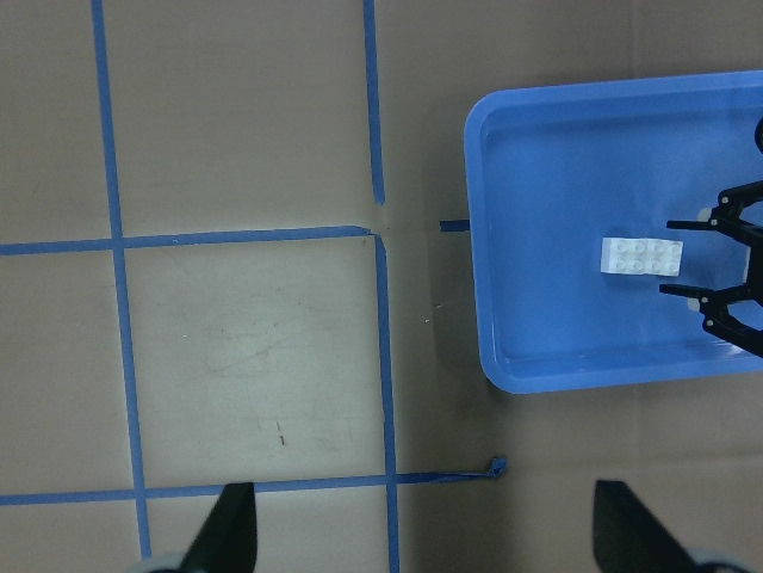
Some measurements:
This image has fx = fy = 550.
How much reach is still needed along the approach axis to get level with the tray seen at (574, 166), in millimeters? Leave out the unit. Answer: 365
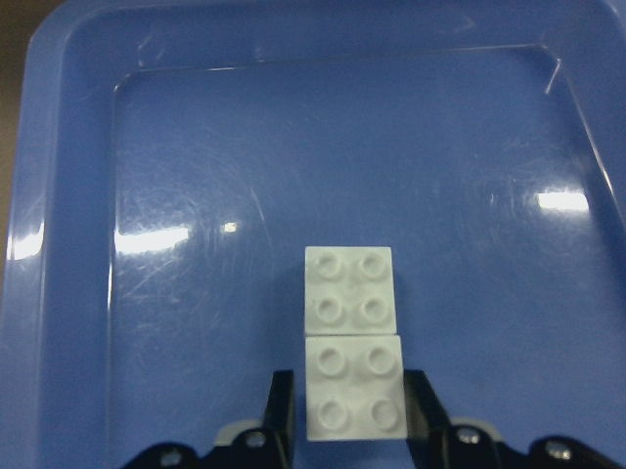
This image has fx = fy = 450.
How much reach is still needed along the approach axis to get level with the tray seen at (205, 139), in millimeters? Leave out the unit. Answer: 52
